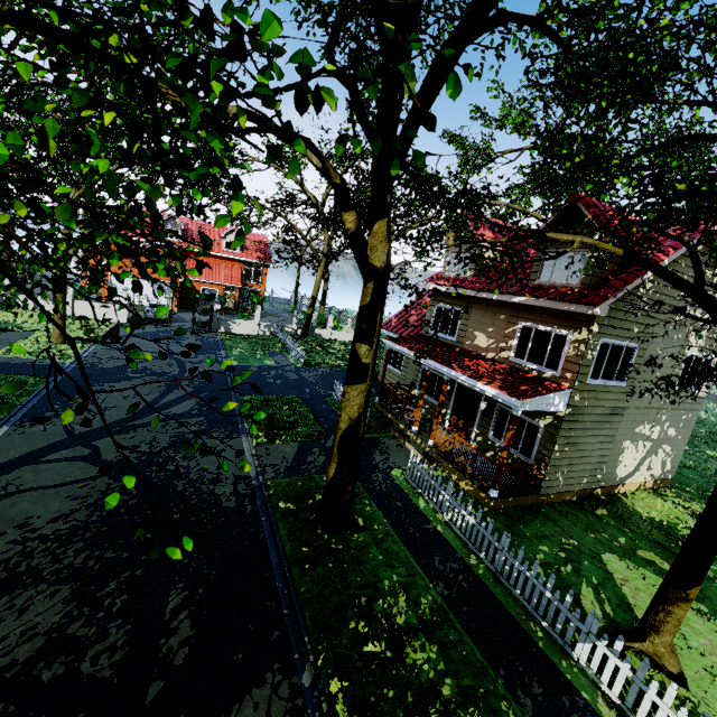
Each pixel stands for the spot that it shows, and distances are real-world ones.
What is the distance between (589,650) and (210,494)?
8613mm

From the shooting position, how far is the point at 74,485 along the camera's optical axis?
873 cm

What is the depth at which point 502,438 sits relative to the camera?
12773 millimetres

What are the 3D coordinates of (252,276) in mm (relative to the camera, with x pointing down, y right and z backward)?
(-9740, -12523, -42406)

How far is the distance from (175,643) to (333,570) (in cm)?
305

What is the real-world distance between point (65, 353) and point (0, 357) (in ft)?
8.24

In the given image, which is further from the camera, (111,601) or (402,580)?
(402,580)

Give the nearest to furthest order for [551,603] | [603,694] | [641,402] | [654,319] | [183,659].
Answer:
[183,659] → [603,694] → [551,603] → [654,319] → [641,402]

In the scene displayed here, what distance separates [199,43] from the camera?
17.7 ft

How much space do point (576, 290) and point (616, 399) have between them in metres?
3.95

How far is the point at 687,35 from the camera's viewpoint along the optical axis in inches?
243

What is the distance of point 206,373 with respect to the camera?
13.0 feet

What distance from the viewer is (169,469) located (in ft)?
33.0

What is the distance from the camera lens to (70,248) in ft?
21.1

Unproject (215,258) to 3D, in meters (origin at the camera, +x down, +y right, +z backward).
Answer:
(-11.28, -16.07, -40.34)

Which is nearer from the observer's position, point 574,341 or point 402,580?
point 402,580

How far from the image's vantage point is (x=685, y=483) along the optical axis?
15367mm

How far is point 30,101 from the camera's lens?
9.30 ft

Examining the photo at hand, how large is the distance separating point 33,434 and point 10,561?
5408 mm

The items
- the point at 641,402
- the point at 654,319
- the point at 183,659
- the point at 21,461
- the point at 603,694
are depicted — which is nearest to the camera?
the point at 183,659

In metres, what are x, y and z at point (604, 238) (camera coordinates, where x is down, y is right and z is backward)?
(-3.31, 6.77, -9.87)

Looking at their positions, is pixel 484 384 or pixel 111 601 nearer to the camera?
pixel 111 601

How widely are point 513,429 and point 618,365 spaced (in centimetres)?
428
